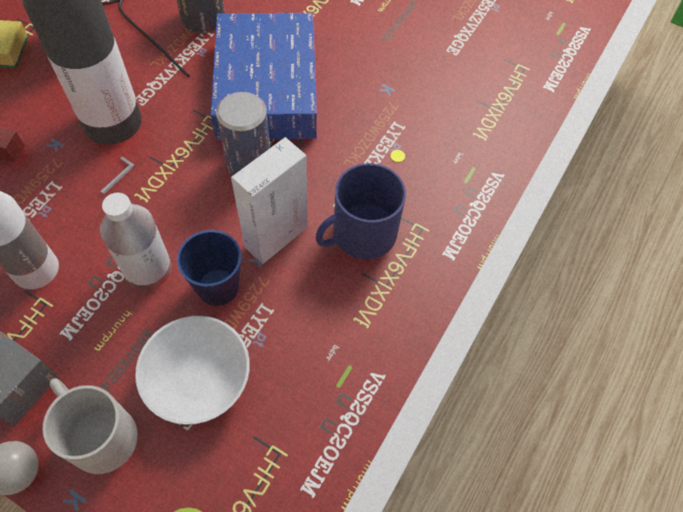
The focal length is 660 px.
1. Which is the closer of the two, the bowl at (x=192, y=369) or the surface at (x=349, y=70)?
bowl at (x=192, y=369)
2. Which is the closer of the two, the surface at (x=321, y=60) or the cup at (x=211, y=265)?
cup at (x=211, y=265)
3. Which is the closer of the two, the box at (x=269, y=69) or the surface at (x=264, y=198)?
surface at (x=264, y=198)
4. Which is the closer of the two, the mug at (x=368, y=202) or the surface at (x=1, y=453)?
surface at (x=1, y=453)
